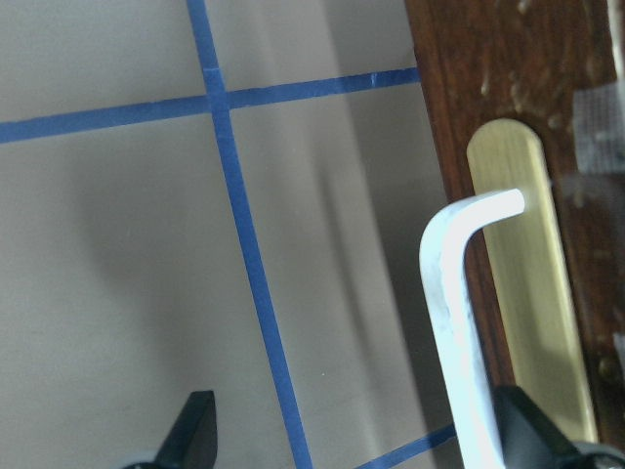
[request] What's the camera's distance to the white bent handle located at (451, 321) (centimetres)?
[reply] 13.9 cm
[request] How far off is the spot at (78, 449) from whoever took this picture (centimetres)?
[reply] 23.5 cm
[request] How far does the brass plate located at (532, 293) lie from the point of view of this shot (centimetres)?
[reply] 15.2 cm
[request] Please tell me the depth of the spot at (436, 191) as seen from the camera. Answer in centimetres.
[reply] 30.6 cm
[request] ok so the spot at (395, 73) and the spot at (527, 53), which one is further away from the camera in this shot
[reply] the spot at (395, 73)
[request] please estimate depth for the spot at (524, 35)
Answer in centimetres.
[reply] 13.7 cm
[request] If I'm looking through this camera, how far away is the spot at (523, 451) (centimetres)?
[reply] 12.4 cm
